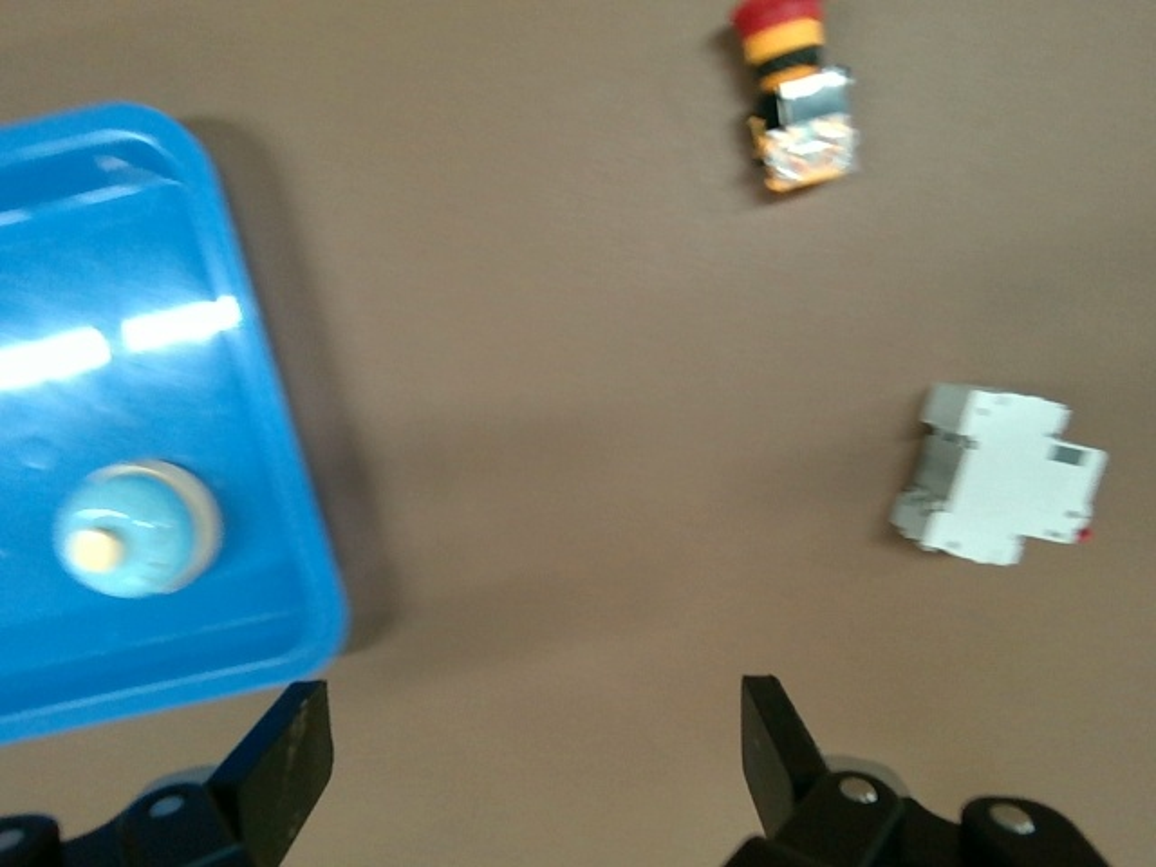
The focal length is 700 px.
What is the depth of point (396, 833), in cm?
38.5
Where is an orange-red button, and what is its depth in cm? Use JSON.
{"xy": [795, 107], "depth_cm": 28.6}
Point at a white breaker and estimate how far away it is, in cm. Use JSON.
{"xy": [996, 472], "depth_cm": 30.9}
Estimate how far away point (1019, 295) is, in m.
0.329
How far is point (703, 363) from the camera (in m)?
0.335
